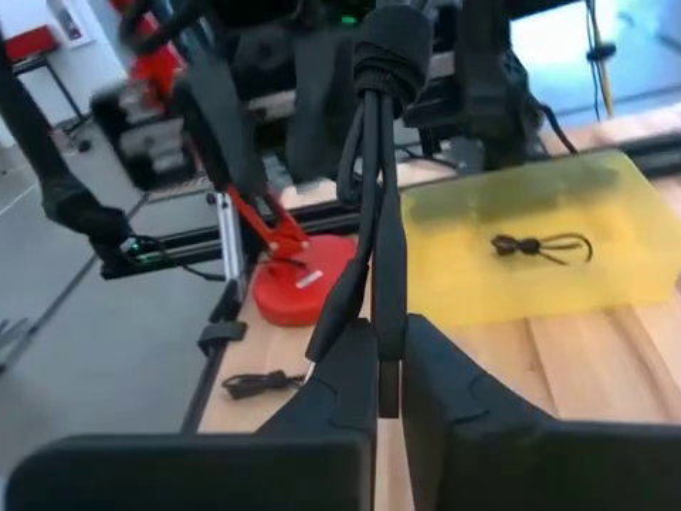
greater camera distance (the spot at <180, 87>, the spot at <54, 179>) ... the spot at <54, 179>
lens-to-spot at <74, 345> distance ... 208.6 cm
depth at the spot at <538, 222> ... 55.3 cm
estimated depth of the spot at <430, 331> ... 9.5 cm
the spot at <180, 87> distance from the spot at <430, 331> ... 16.7 cm
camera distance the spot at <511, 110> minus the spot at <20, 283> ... -222.9 cm
